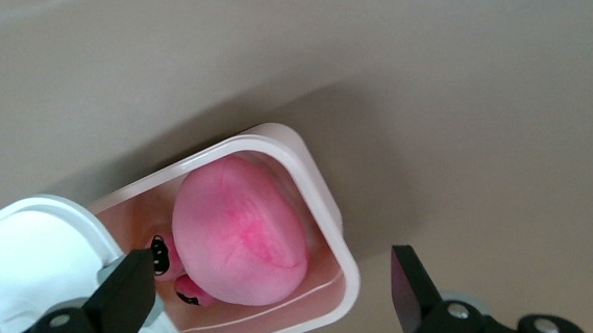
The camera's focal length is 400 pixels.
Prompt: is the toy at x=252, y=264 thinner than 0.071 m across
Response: Nope.

